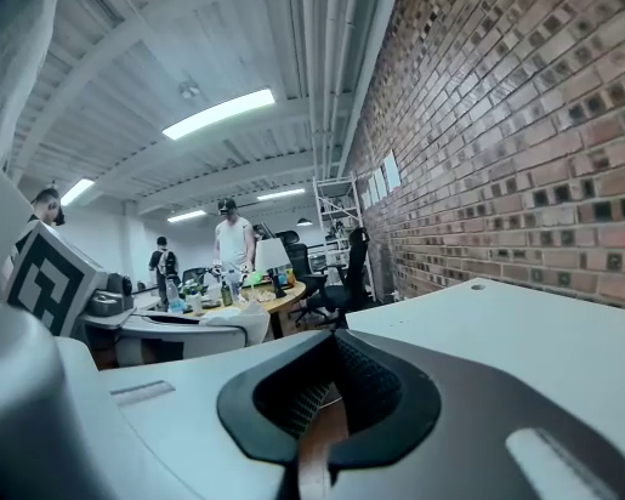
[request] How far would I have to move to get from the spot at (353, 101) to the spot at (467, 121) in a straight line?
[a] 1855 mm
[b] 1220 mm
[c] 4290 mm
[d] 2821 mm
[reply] a
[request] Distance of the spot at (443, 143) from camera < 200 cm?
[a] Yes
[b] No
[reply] a
